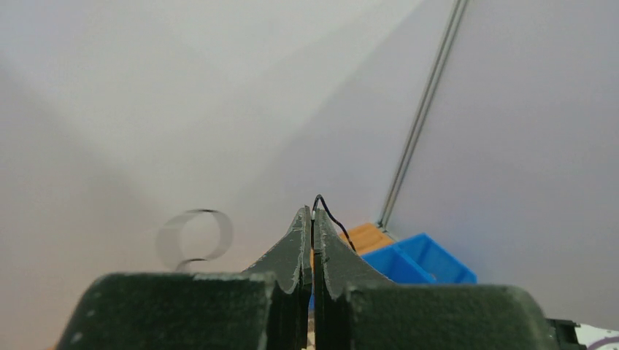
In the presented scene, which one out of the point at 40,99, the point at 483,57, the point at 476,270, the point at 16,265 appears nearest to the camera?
the point at 40,99

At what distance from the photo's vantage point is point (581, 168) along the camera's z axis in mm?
760

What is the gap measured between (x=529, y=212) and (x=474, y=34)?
52.3 centimetres

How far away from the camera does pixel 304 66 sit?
27.37 inches

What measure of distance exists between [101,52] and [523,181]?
99.4 centimetres

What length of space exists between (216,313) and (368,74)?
86.0cm

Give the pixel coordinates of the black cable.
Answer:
[331, 217]

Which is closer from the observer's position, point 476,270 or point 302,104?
point 302,104

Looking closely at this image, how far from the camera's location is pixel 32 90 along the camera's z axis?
0.432 meters

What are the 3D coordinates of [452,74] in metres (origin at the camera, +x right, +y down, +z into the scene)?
(0.421, -0.318, 0.960)

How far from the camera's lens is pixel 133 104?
0.521 meters

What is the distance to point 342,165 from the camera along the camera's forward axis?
95.8 cm

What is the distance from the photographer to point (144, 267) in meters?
0.700

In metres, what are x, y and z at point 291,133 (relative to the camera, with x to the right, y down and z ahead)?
(-0.057, -0.109, 0.769)

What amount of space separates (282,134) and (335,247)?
67.4cm

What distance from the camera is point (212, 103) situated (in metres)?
0.608

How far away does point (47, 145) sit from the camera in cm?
47.6
